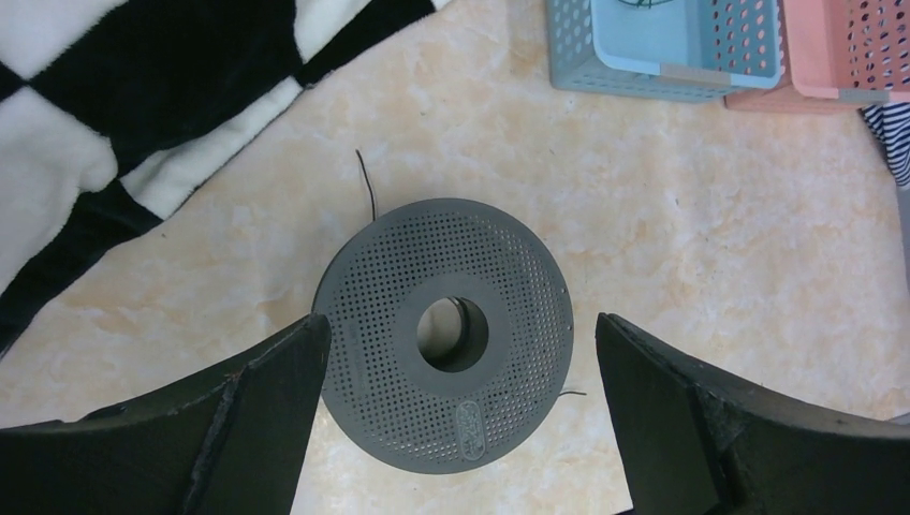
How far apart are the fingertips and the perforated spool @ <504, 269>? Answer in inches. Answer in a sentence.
The perforated spool @ <504, 269> lies roughly 8.1 in from the fingertips.
